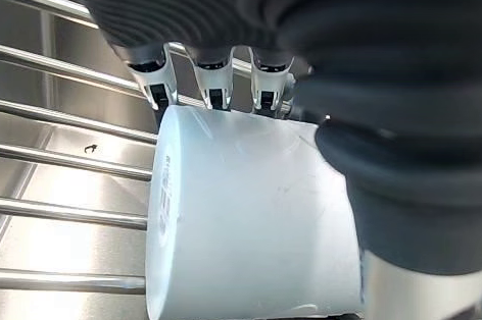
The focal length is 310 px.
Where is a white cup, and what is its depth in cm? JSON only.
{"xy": [251, 240], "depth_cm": 11.0}
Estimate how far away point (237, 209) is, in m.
0.109
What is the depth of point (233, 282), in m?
0.113
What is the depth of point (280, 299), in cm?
12.2
